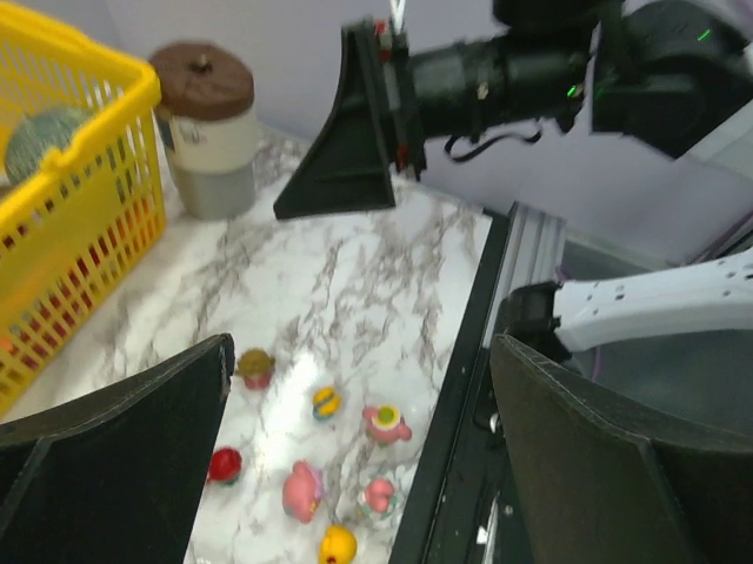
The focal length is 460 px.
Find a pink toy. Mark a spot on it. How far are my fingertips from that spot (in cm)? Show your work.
Where the fingertips would meet: at (359, 345), depth ≈ 14.9 cm
Pink toy: at (304, 484), depth ≈ 45.7 cm
Forward = object depth − fingertip depth = 45.7 − 14.9 = 30.8 cm
Right of the fingertips ≈ -6.9 cm
Down from the fingertips ≈ 17.8 cm
Straight-line distance = √(forward² + right² + down²) = √(30.8² + (-6.9)² + 17.8²) = 36.2 cm
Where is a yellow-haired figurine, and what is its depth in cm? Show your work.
Pixel: (327, 400)
Opposite edges: (327, 387), (327, 418)
Apparent size = 418 − 387 = 31 px
True size ≈ 3.5 cm
Depth = focal length × true size / apparent size = 460 × 3.5 / 31 = 51.9 cm
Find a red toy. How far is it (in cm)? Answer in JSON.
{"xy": [226, 463], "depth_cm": 46.1}
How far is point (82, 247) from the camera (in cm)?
48.4
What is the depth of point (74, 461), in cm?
7.4
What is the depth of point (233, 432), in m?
0.523
